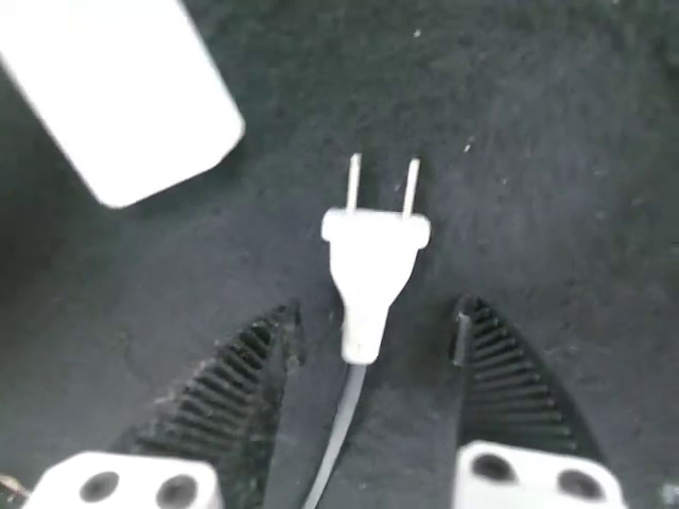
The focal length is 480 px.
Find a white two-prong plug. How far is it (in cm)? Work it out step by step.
Pixel: (376, 244)
Edges: (322, 234), (410, 273)
Size in pixels = √((410 - 322)² + (273 - 234)²) = 96 px
Physical size ≈ 2.3 cm
Depth = focal length · physical size / size in pixels = 480 · 2.3 / 96 = 11.5 cm
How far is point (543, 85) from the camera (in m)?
0.10
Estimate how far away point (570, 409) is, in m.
0.09
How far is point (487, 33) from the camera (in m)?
0.10
